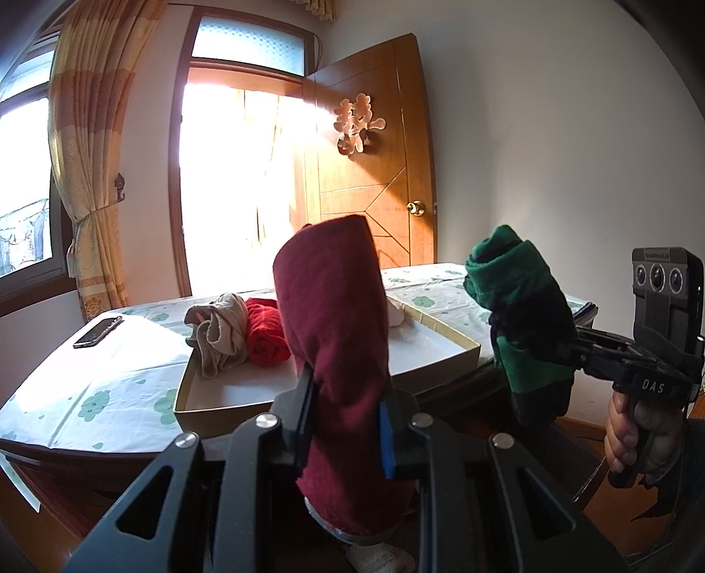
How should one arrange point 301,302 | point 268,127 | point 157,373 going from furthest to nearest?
point 268,127 > point 157,373 > point 301,302

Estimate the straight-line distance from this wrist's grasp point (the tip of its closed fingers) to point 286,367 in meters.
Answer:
0.171

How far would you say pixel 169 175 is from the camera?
2.879ft

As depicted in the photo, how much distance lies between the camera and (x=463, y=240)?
0.978m

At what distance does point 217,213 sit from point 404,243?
202.0 centimetres

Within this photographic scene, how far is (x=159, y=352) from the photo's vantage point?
31.3cm

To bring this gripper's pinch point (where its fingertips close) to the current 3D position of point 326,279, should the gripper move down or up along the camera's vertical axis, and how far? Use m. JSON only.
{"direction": "up", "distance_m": 0.043}

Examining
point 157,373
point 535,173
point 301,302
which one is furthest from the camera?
point 535,173

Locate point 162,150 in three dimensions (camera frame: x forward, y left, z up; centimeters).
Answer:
(81.5, 77.8, 64.2)

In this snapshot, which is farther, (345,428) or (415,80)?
(415,80)

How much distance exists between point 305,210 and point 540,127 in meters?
1.286

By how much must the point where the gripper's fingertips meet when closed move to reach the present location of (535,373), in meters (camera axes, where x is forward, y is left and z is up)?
(0.004, -0.119, -0.011)

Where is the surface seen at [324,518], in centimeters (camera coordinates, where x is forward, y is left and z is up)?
(8.6, 0.9, -9.1)

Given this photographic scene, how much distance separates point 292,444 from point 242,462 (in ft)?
0.055

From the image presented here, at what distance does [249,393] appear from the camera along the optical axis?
0.783 ft

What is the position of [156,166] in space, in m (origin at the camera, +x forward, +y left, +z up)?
(0.819, 0.793, 0.565)

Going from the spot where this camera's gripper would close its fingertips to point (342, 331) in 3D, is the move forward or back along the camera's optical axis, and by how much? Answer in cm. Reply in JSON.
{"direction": "back", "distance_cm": 3.7}

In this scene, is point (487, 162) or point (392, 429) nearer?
point (392, 429)

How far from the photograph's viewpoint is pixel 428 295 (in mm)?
534

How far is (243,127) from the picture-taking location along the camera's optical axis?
2.214 metres

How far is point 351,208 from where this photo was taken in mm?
1264

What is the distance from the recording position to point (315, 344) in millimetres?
97

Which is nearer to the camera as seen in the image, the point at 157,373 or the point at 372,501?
the point at 372,501

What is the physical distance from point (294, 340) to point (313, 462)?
49 millimetres

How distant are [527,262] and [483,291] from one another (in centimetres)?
3.4

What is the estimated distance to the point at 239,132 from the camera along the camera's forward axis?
2208 mm

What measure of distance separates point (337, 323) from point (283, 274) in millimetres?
32
